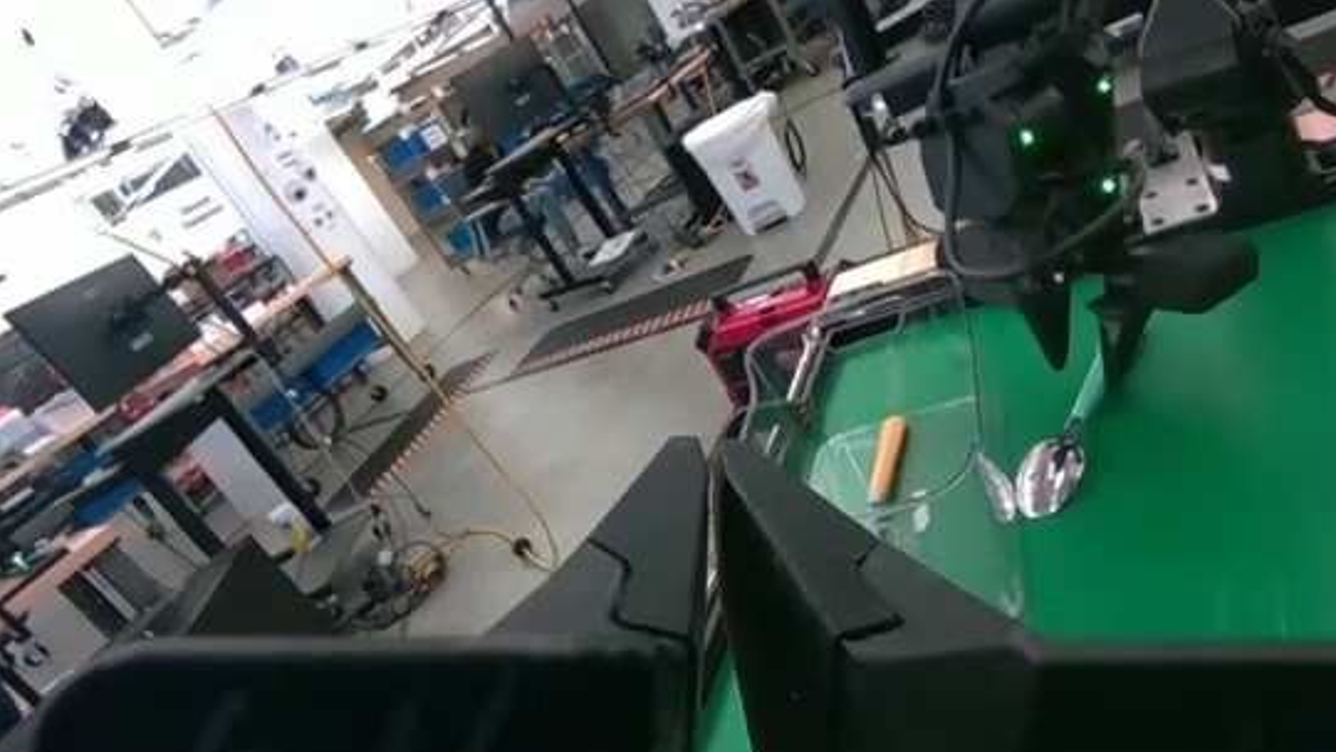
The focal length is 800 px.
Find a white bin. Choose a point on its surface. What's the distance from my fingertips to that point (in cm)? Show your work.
Where the fingertips would meet: at (709, 471), depth ≈ 11.0 cm
White bin: at (736, 147), depth ≈ 399.6 cm
Forward = object depth − fingertip depth = 399.6 − 11.0 = 388.6 cm
Right of the fingertips ≈ 49.1 cm
Down from the fingertips ≈ -93.8 cm
Total distance = √(forward² + right² + down²) = √(388.6² + 49.1² + (-93.8)²) = 402.8 cm
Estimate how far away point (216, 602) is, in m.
2.160
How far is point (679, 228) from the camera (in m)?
4.798
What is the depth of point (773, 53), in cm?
561.2
